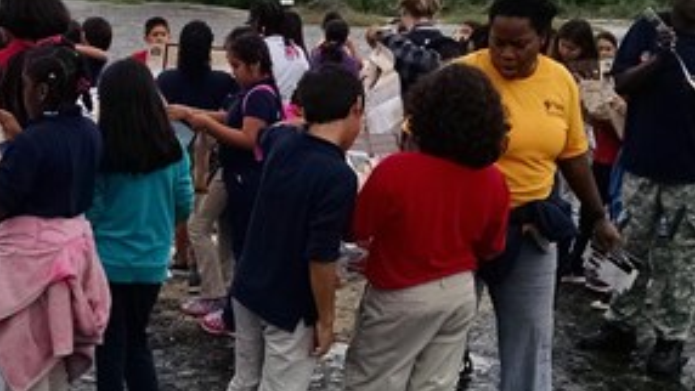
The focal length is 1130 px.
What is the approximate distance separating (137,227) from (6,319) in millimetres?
618

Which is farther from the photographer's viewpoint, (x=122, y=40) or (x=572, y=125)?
(x=122, y=40)

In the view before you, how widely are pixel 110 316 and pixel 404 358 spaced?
1.23 meters

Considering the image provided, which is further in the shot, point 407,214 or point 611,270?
point 611,270

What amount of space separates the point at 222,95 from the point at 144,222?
1.94 m

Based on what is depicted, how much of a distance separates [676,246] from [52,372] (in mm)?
3301

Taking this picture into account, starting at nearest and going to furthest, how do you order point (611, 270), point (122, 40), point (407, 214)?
point (407, 214)
point (611, 270)
point (122, 40)

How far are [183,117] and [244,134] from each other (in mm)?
336

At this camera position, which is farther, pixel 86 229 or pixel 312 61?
pixel 312 61

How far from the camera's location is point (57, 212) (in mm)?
4151

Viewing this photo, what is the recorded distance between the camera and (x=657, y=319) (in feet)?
20.4

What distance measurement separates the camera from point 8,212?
4.10 meters

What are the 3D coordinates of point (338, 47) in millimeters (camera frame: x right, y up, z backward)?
(-52, 900, -6855)

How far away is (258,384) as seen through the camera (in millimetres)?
4252

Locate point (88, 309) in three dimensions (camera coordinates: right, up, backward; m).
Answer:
(-0.98, -0.43, -4.24)

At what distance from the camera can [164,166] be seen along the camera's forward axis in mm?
4458

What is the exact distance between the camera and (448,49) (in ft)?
21.4

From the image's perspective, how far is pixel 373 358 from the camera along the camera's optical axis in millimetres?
4072

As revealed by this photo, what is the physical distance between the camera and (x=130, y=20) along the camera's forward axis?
95.7ft

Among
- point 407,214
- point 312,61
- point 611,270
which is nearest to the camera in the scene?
point 407,214

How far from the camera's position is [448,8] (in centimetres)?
4060

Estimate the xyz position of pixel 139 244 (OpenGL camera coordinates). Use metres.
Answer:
(-0.82, -0.19, -4.46)

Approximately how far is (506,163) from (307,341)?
1129 mm
